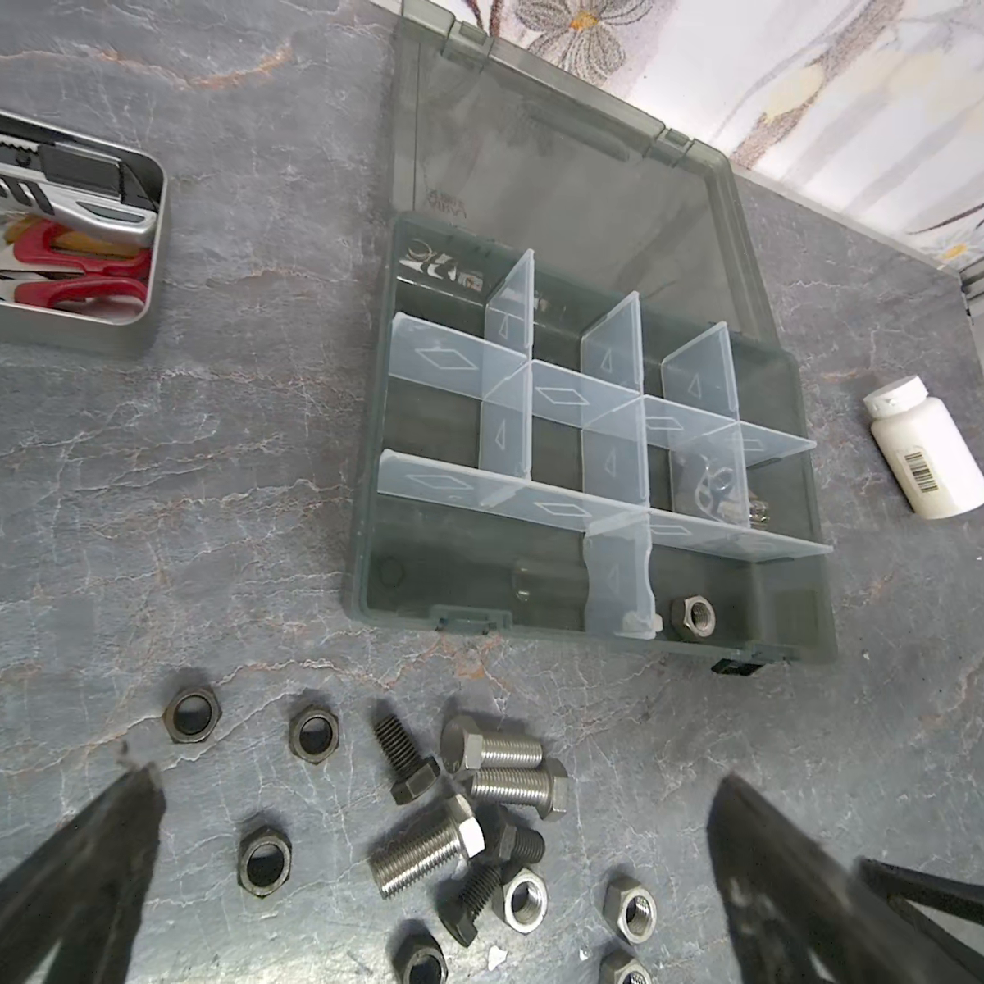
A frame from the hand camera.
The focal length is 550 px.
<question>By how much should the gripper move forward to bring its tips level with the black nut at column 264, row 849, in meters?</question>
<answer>0.080</answer>
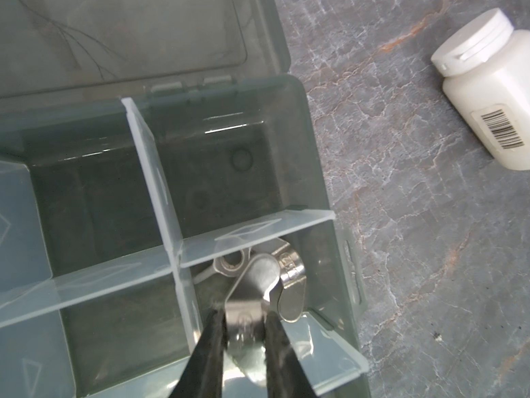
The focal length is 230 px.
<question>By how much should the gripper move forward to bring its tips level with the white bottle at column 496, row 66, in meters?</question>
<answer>0.105</answer>
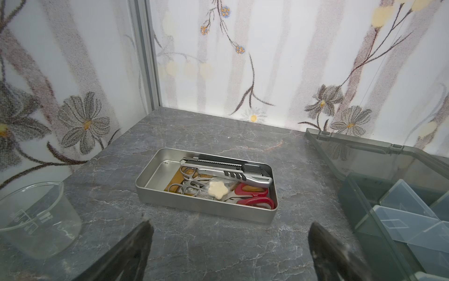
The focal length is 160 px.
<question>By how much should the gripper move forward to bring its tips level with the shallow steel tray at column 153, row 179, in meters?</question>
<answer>0.129</answer>
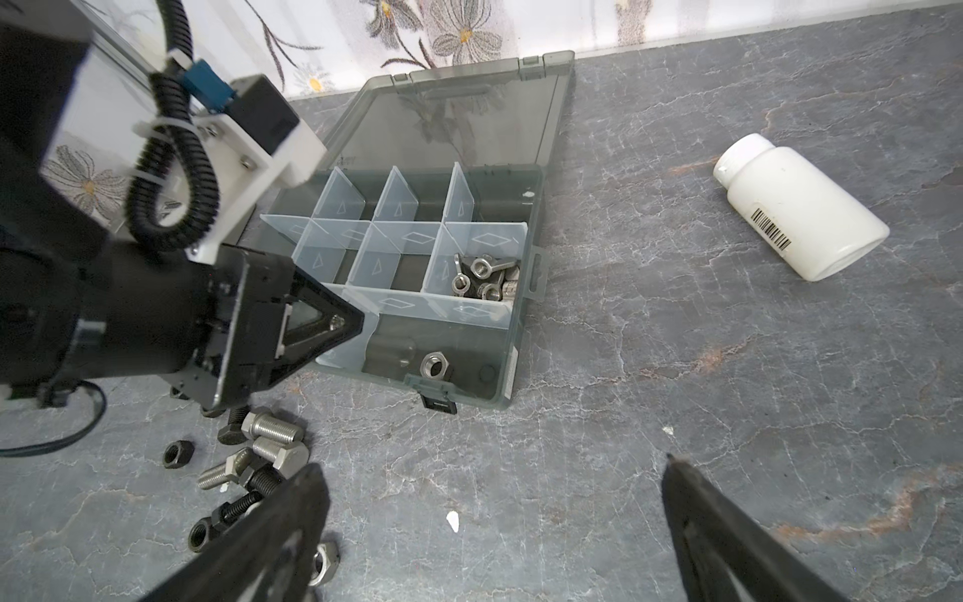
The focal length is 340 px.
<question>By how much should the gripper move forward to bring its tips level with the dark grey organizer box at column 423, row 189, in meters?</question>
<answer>0.303</answer>
